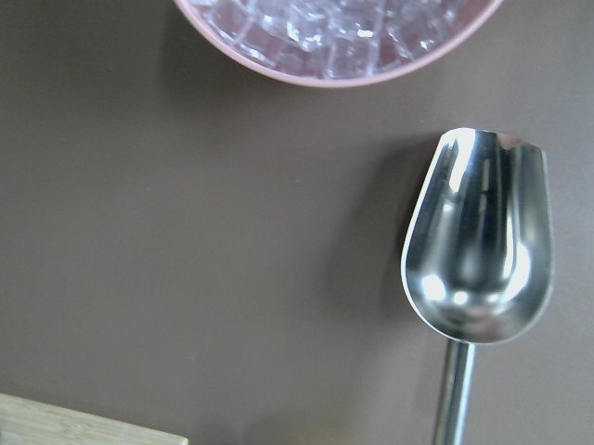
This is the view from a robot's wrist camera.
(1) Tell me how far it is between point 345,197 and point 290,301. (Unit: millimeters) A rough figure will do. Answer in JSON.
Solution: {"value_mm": 90}
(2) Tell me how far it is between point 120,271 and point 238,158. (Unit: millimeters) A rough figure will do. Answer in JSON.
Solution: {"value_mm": 129}
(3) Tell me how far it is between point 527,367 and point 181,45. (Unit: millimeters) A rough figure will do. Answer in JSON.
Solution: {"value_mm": 354}
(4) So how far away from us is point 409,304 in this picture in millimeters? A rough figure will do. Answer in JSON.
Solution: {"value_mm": 324}
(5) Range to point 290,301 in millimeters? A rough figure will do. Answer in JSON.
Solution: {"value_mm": 328}
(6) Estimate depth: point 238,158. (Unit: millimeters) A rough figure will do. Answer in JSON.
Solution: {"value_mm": 321}
